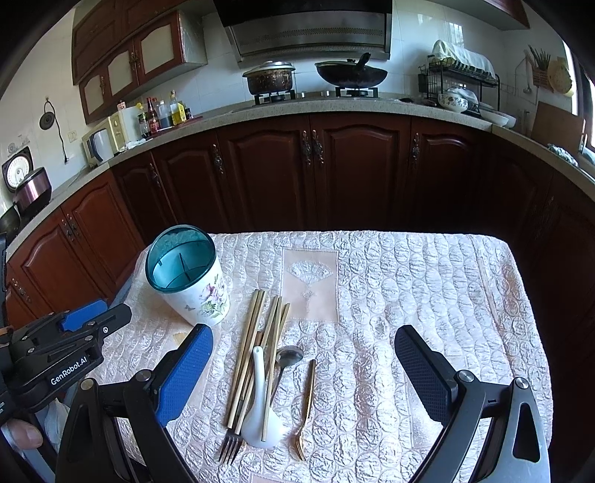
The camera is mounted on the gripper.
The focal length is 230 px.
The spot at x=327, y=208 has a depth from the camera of 1.014 m.
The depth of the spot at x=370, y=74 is 0.688 m.
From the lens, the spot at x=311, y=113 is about 0.730 m away.
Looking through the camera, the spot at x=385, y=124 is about 0.711 m away.
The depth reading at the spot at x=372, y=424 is 0.218 m.
